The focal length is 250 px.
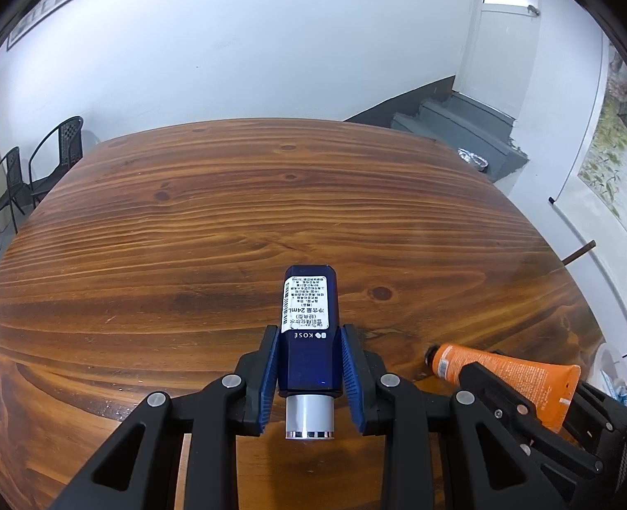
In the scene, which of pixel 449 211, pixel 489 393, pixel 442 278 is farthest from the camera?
pixel 449 211

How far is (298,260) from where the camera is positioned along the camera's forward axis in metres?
0.224

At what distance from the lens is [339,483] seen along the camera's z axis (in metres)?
0.101

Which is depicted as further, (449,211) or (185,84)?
(185,84)

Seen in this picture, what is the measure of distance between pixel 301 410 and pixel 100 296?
20.2 centimetres

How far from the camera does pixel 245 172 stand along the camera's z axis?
330mm

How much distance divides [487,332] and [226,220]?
0.931ft

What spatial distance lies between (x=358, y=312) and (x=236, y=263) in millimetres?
110

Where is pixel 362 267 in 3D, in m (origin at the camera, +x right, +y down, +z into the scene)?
(0.045, 0.012, 0.227)

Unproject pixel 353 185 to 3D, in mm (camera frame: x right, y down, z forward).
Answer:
(54, -96, 337)

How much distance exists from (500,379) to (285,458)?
0.126 m

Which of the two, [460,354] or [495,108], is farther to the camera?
[495,108]

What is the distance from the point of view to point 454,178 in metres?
0.436

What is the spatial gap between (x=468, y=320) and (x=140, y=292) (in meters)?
0.292

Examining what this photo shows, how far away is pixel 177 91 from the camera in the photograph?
1219mm

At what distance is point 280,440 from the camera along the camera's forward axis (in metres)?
0.119

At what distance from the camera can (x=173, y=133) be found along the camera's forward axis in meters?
0.449

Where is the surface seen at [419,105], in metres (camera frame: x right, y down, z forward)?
(0.822, -1.164, 1.593)

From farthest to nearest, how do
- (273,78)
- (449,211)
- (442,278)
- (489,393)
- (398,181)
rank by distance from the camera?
(273,78) > (398,181) > (449,211) > (442,278) > (489,393)

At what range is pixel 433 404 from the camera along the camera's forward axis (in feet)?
0.218

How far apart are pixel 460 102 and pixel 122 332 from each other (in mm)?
2200

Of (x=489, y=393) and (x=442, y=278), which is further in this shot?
(x=442, y=278)

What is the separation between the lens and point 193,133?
0.450m
